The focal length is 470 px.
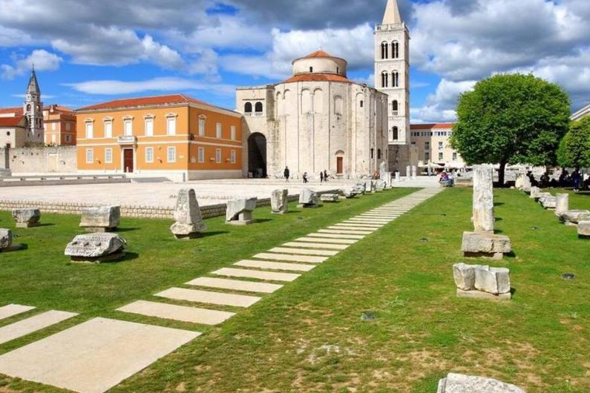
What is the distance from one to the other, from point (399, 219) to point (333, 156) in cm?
4240

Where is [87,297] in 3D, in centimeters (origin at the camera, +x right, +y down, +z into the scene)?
(-283, 139, 658)

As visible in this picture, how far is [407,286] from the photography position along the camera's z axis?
717 cm

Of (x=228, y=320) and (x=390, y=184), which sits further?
(x=390, y=184)

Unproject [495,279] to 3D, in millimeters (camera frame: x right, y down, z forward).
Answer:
(2786, 1149, 6422)

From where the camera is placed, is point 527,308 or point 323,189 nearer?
point 527,308

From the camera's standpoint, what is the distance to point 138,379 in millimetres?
4137

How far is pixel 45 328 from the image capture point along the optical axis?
5.37 meters

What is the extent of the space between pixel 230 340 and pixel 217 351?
0.32m

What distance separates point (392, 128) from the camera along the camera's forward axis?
74921 millimetres

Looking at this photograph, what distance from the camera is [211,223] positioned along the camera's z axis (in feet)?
48.4

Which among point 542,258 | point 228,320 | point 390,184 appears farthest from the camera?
point 390,184

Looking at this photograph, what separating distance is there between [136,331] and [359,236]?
7.70m

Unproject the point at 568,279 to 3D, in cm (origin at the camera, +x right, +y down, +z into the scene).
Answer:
(451, 136, 757)

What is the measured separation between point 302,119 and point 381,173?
1181 centimetres

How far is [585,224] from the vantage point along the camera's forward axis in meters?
11.3

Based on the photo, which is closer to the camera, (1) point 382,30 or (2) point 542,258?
(2) point 542,258

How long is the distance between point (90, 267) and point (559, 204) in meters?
14.5

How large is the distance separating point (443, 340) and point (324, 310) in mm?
1618

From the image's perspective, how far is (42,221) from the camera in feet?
50.4

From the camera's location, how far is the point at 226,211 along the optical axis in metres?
15.0

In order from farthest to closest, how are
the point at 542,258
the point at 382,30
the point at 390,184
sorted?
1. the point at 382,30
2. the point at 390,184
3. the point at 542,258

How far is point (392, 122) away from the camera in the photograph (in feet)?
245
